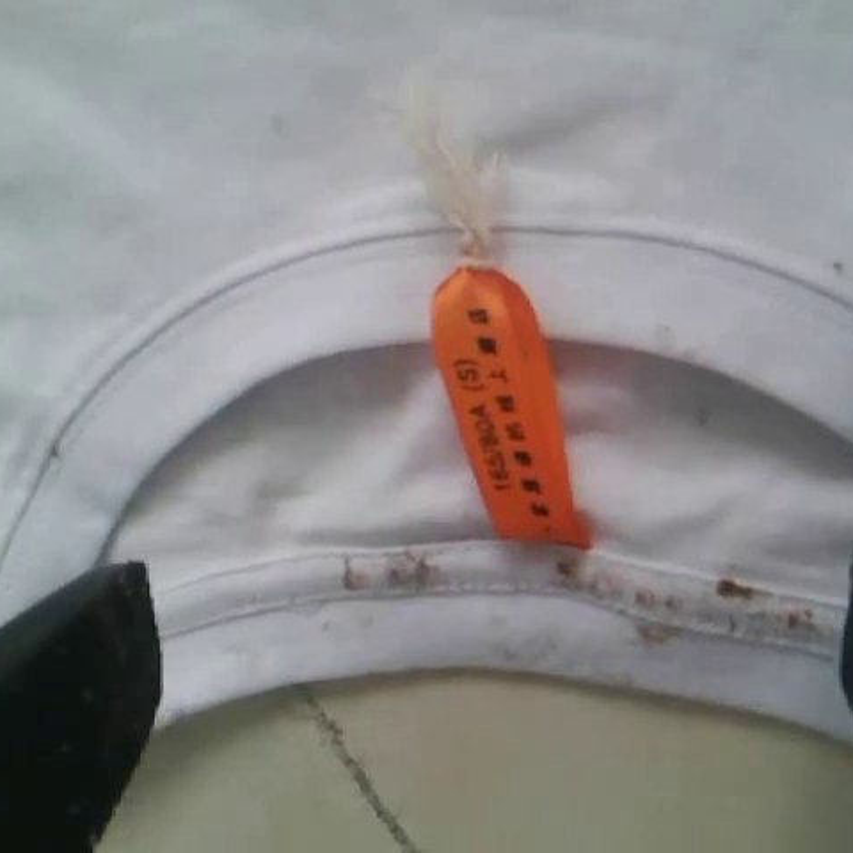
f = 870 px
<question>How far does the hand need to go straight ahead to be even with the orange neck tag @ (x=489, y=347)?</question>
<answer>1in</answer>
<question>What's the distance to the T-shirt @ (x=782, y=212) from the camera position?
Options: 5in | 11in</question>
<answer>5in</answer>
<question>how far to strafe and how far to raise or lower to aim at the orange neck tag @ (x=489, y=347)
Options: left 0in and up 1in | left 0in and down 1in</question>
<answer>left 0in and up 1in</answer>
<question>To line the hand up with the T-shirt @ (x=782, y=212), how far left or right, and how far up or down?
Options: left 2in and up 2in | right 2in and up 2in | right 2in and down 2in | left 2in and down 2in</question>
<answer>right 2in and up 2in</answer>
